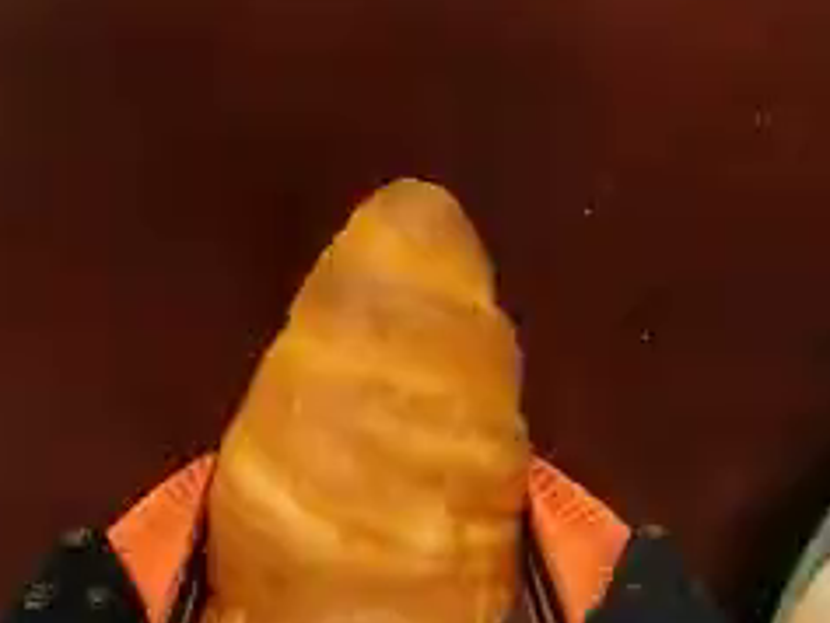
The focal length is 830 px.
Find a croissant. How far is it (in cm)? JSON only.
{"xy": [369, 484], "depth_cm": 15.7}
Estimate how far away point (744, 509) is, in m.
0.246
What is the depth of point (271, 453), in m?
0.160
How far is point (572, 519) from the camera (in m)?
0.168
